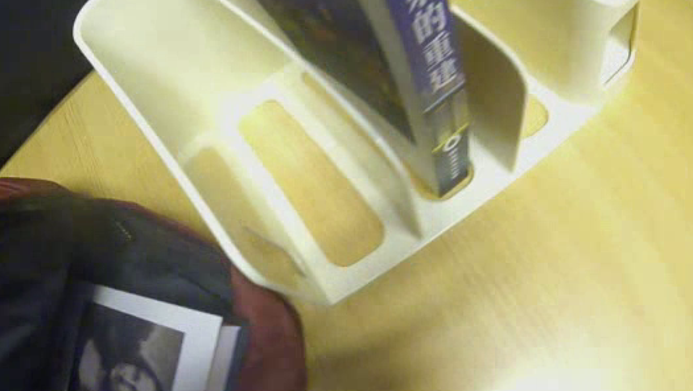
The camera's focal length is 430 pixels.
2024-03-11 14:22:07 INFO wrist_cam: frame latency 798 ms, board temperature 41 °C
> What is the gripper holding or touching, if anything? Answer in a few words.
Nothing that can be seen
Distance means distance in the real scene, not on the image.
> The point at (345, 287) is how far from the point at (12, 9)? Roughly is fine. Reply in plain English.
Estimated: 480 millimetres.
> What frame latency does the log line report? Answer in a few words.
798 ms
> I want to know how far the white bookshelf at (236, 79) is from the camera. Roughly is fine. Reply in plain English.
Its depth is about 371 millimetres.
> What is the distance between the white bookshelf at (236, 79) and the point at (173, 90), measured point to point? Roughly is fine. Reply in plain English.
Approximately 72 millimetres.
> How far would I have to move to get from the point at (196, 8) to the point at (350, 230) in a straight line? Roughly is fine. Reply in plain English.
I get 224 millimetres.
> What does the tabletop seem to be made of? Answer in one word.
Wood
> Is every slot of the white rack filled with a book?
No, at least one slot of the rack is empty.
